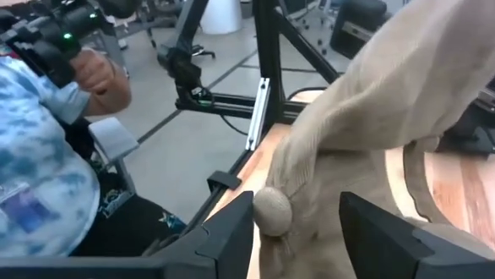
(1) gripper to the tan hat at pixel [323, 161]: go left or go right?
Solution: right
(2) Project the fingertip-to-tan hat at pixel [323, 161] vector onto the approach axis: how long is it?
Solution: about 5 millimeters
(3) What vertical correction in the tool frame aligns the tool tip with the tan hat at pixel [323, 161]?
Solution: up 15 millimeters
